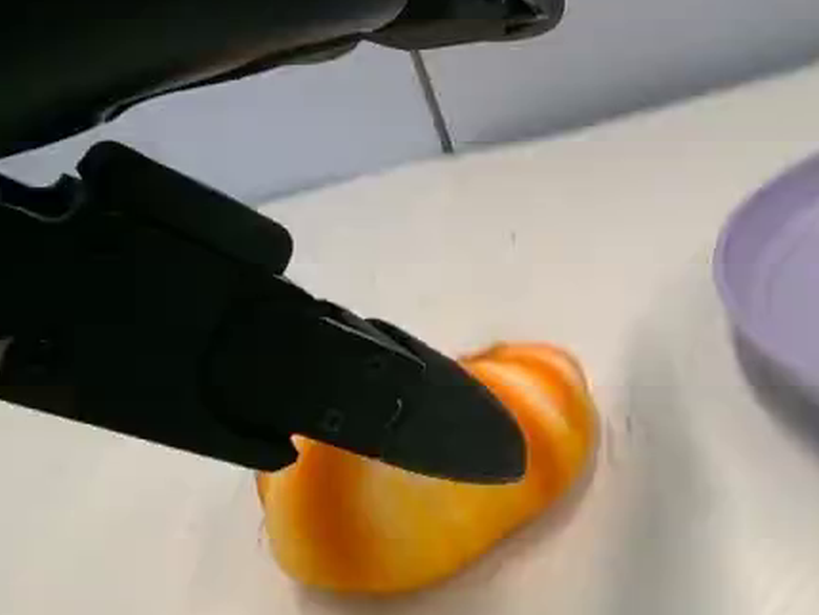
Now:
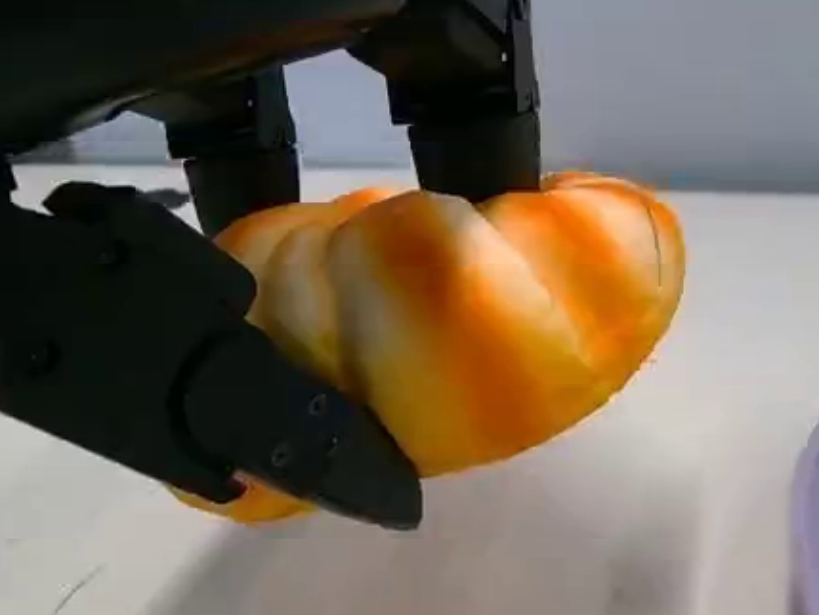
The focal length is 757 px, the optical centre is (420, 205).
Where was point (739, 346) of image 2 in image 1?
[661, 231]
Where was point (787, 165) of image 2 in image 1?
[656, 99]
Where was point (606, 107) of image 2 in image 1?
[509, 93]
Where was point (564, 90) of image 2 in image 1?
[473, 88]
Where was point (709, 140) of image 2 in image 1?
[594, 96]
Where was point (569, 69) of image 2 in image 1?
[473, 71]
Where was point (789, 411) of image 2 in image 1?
[705, 260]
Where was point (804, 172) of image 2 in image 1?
[670, 101]
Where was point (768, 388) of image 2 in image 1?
[688, 251]
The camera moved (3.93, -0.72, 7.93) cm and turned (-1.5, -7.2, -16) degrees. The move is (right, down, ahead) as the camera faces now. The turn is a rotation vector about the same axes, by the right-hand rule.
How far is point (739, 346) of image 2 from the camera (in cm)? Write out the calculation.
Match in image 1: (661, 231)
Lens distortion: small
Corrected for the turn = (661, 231) rotated by (1.5, 7.2, 16) degrees = (754, 294)
Shift in y = 294 − 346 = -52 px
Pixels from centre = 294 − 205 = 89 px
Depth = (focal length × move down − pixels from centre × move ahead) / shift = (757 × (-0.72) − 89 × 7.93) / (-52) = (-545.04 − 705.77) / (-52) = -1250.81 / (-52) = 24.1 cm
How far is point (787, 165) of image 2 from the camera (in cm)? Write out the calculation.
Match in image 1: (656, 99)
Lens distortion: small
Corrected for the turn = (656, 99) rotated by (1.5, 7.2, 16) degrees = (789, 160)
Shift in y = 160 − 165 = -5 px, too small to triangulate
Estimated depth ≈ 34.9 cm
